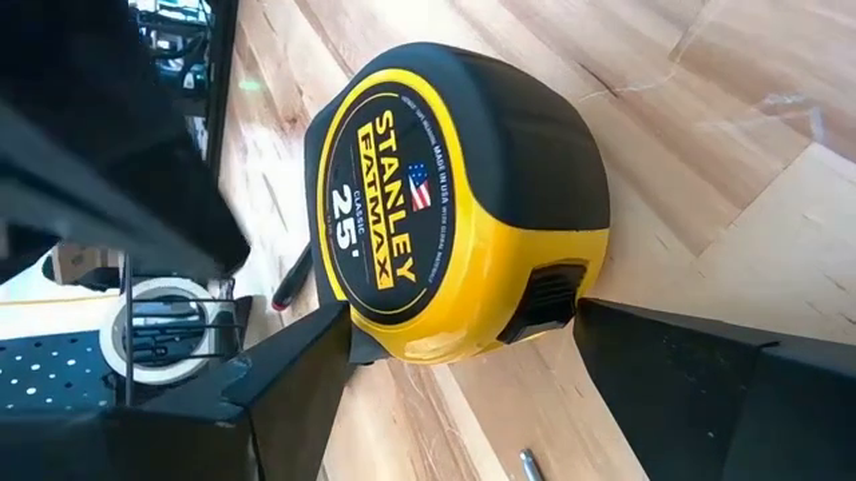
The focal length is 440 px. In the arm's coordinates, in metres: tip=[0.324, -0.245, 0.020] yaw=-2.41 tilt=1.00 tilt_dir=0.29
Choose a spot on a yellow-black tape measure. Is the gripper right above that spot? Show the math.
Yellow-black tape measure: pixel (442, 201)
Spot straight below the gripper: (471, 320)
Offset right in the picture: about 0.013 m, ignoring height (the point only appears left of the landing spot because of the viewpoint)
Offset up in the picture: about 0.028 m
Picture right, in the arm's axes = (cos(yaw), sin(yaw)) = (cos(-2.41), sin(-2.41)) = (-0.744, -0.668)
Picture up, in the arm's axes = (-sin(yaw), cos(yaw)) = (0.668, -0.744)
Move = offset right * picture right + offset up * picture up = 0.013 * (-0.744, -0.668) + 0.028 * (0.668, -0.744) = (0.009, -0.030) m
Target = tip + move = (0.324, -0.245) + (0.009, -0.030) = (0.333, -0.275) m
Distance to move = sqrt(0.009^2 + (-0.030)^2) = 0.031 m
Lined up (within 0.02 m)? 0.031 >= 0.02, so no
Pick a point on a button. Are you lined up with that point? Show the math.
Button: pixel (546, 297)
Spot straight below the gripper: (471, 320)
Offset right in the picture: about 0.022 m
Offset up in the picture: about 0.008 m
Picture right, in the arm's axes = (cos(yaw), sin(yaw)) = (cos(-2.41), sin(-2.41)) = (-0.744, -0.668)
Picture up, in the arm's axes = (-sin(yaw), cos(yaw)) = (0.668, -0.744)
Move = offset right * picture right + offset up * picture up = 0.022 * (-0.744, -0.668) + 0.008 * (0.668, -0.744) = (-0.011, -0.021) m
Target = tip + move = (0.324, -0.245) + (-0.011, -0.021) = (0.313, -0.266) m
Distance to move = sqrt((-0.011)^2 + (-0.021)^2) = 0.024 m
Lined up (within 0.02 m)? 0.024 >= 0.02, so no
